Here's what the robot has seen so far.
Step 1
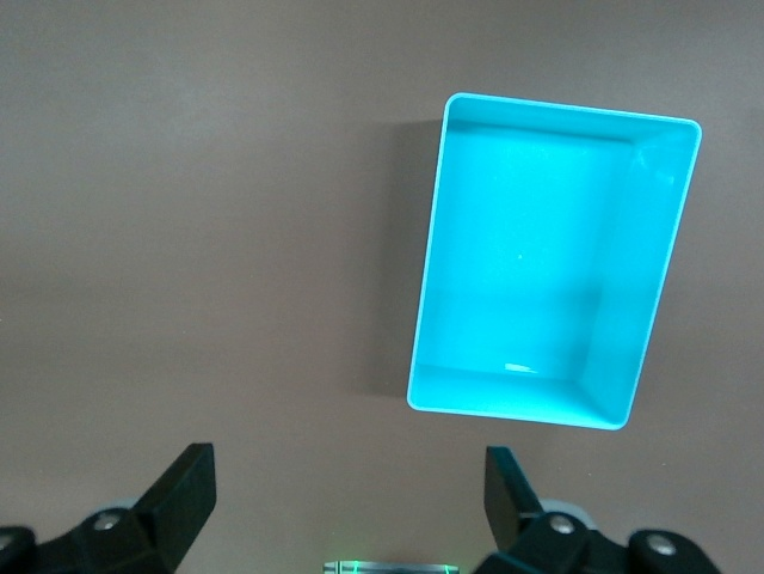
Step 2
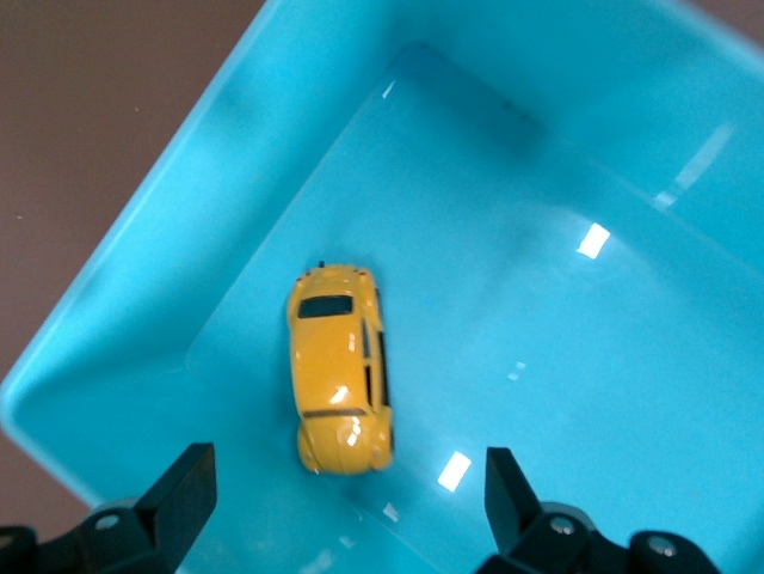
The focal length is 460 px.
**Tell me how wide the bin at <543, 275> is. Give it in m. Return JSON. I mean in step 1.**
{"answer_m": 0.250}

